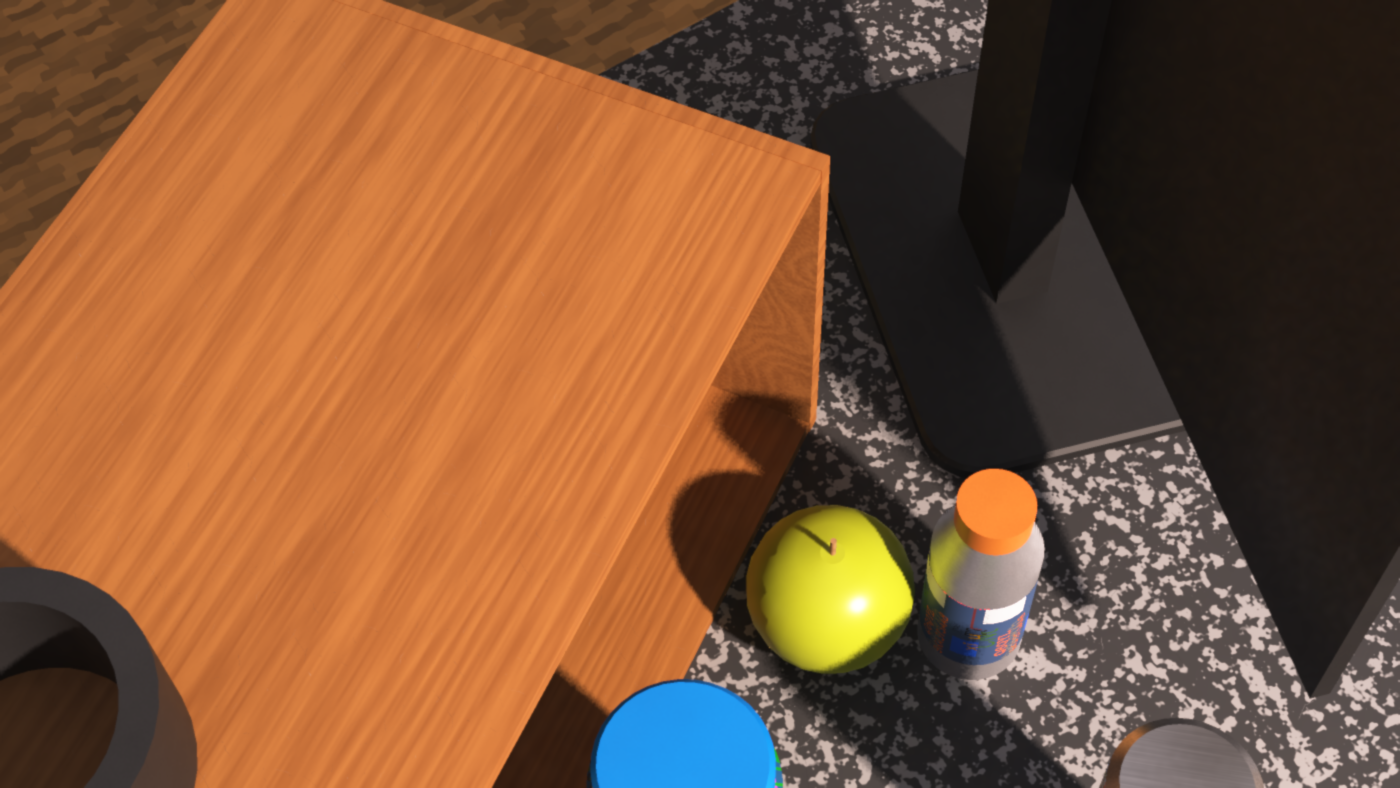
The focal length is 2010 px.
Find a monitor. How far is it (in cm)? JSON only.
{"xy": [1203, 245], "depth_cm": 73.4}
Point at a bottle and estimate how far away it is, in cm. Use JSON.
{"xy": [981, 576], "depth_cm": 76.4}
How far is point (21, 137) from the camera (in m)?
1.838
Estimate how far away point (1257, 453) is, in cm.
72.9
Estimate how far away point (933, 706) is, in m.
0.830
